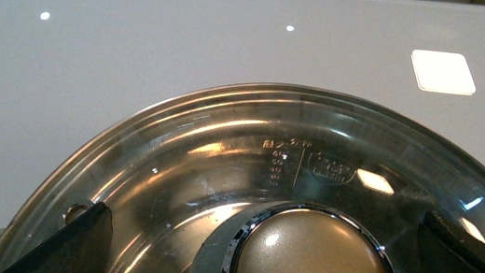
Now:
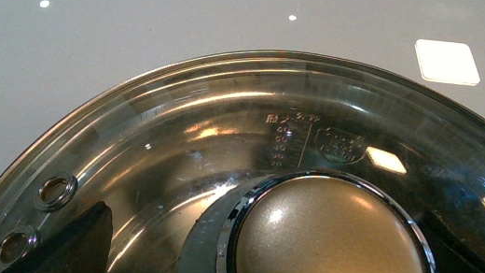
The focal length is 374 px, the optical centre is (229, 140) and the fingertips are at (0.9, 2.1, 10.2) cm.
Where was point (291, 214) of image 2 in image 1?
[281, 243]
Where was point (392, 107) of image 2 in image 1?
[378, 135]
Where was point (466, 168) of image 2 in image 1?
[446, 191]
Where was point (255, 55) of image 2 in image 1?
[253, 87]
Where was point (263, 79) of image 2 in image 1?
[260, 109]
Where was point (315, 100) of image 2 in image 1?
[308, 128]
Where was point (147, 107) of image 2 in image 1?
[155, 135]
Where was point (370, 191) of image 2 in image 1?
[347, 223]
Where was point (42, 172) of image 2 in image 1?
[61, 197]
